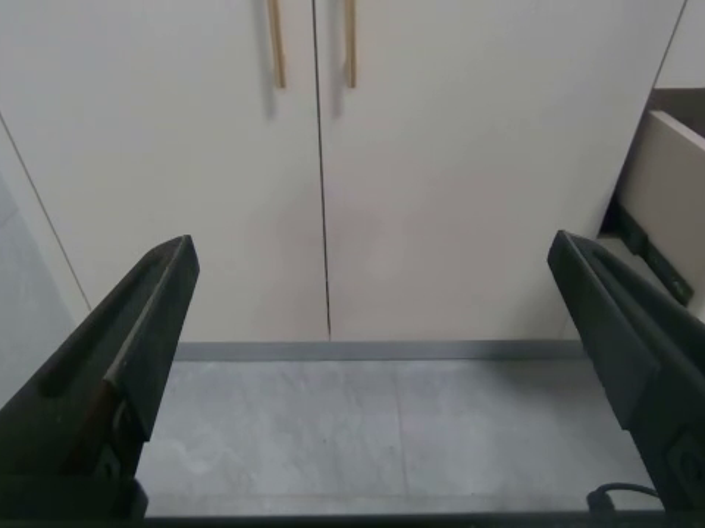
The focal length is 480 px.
**In this picture, how far from the camera is the spot at (x=473, y=103)?
A. 23.8 in
B. 17.0 in**
A

**In this picture, how far from the camera is the spot at (x=401, y=100)?
A. 23.6 in
B. 5.0 in
C. 51.6 in
D. 10.8 in**
A

**In this picture, how far from the camera is the spot at (x=105, y=260)?
A. 17.0 in
B. 49.4 in
C. 29.0 in**
C

**In this picture, how far from the camera is the spot at (x=630, y=195)?
A. 9.4 in
B. 26.5 in
C. 15.7 in
D. 5.6 in**
B

**In this picture, how far from the camera is the spot at (x=481, y=383)?
A. 36.8 in
B. 112.2 in
C. 64.2 in**
A

**In this picture, how far from the camera is the spot at (x=269, y=364)?
A. 58.0 in
B. 37.5 in**
B

**If you stretched a string from the spot at (x=105, y=260) straight to the spot at (x=473, y=103), how long would it be?
A. 37.8 in
B. 23.2 in**
B

**Let me know whether the spot at (x=325, y=461) is farther from the camera than 23 in.
A. Yes
B. No**
A

